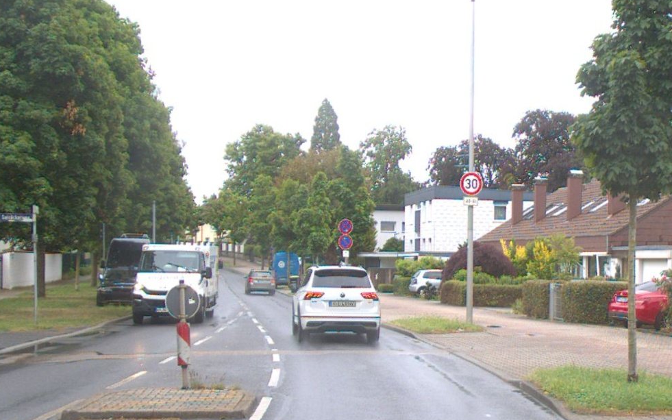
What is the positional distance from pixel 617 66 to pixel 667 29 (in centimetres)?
98

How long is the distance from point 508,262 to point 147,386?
40394 mm

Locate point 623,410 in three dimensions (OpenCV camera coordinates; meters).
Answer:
(3.28, 2.18, 12.28)

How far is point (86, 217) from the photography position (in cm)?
3311

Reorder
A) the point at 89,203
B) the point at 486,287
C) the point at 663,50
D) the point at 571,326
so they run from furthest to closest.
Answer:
the point at 486,287 > the point at 89,203 > the point at 571,326 > the point at 663,50

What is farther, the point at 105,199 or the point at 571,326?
the point at 105,199

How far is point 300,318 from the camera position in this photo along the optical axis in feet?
77.6

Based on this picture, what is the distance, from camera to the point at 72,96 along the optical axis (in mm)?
32990

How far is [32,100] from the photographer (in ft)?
106

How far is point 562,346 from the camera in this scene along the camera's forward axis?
72.6 feet

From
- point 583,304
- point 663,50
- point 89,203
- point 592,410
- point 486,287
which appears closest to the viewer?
point 592,410

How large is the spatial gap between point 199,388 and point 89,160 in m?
20.1

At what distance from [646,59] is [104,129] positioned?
858 inches

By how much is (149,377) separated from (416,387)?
13.8 ft

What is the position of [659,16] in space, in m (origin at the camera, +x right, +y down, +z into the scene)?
(4.29, -2.47, 14.51)

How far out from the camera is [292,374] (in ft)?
55.9

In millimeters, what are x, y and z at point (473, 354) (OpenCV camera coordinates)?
(2577, 2611, 20729)

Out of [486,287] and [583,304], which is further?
[486,287]

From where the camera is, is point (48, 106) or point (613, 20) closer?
point (613, 20)

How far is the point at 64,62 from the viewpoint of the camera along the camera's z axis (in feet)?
104

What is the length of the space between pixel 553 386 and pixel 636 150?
10.4 ft

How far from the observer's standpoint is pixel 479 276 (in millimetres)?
50372

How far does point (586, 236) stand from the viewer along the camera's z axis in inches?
1874
